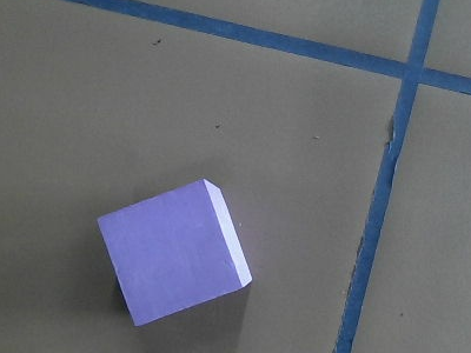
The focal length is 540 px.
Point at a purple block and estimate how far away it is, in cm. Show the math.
Position in the image: (174, 248)
Edge pixels: (155, 197), (194, 303)
Apparent span = sqrt((194 - 155)^2 + (303 - 197)^2) = 113 px
True span: about 5.8 cm
Depth = focal length * true span / apparent span = 540 * 5.8 / 113 = 27.7 cm
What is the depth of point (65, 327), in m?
0.342
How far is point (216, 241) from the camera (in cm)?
27.7
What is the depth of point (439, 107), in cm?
33.4
